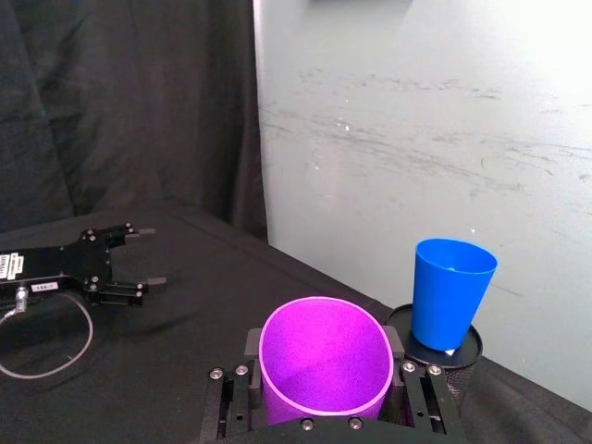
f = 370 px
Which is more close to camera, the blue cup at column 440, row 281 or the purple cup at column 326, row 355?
The purple cup.
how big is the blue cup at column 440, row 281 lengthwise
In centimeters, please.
It's about 9.5 cm long.
